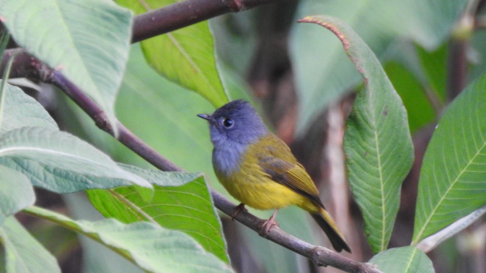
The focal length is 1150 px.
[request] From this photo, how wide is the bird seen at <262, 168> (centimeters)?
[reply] 4.0 centimeters
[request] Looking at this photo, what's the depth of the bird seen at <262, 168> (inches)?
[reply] 24.9 inches
